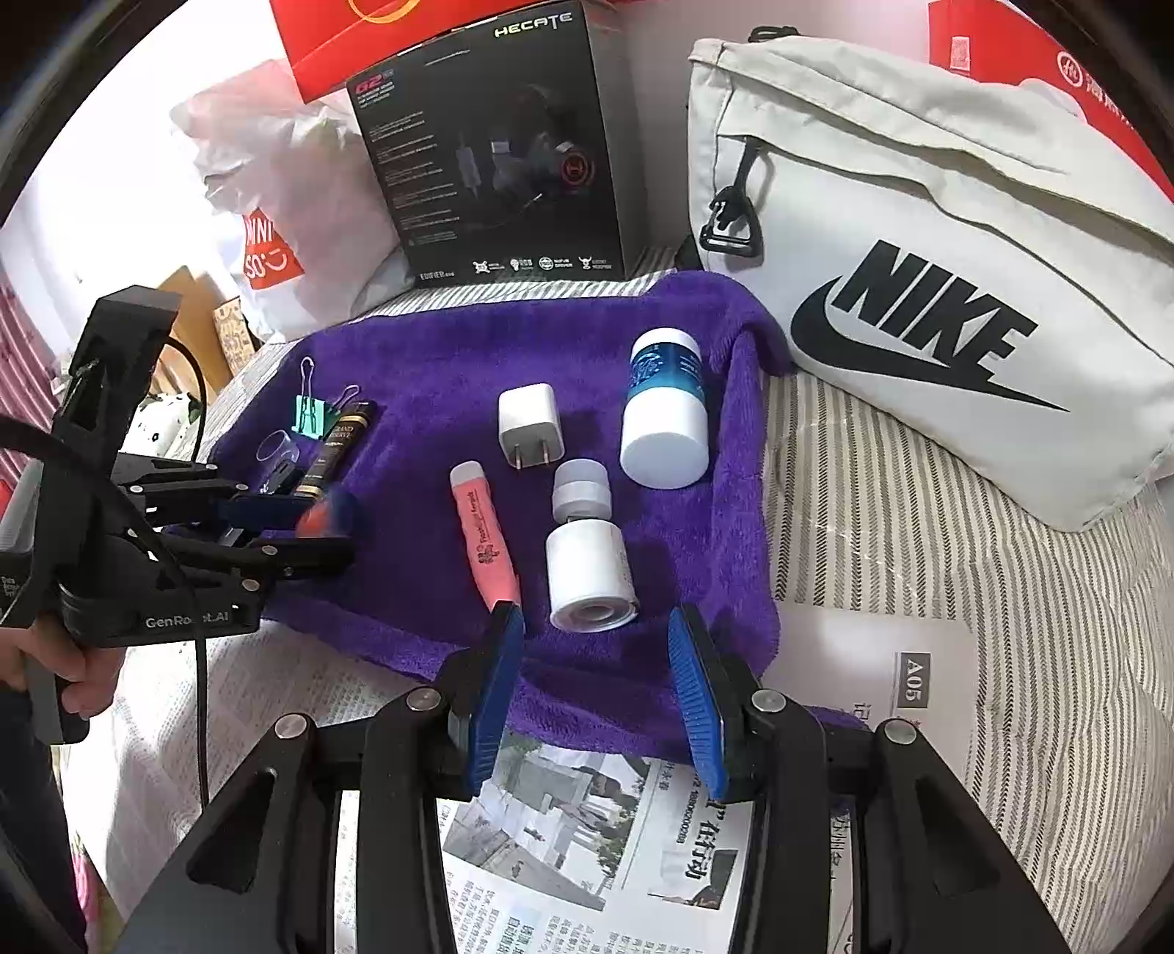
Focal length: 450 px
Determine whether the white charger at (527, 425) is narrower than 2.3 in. yes
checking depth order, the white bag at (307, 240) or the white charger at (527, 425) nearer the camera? the white charger
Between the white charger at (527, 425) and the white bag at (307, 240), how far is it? 30.4 cm
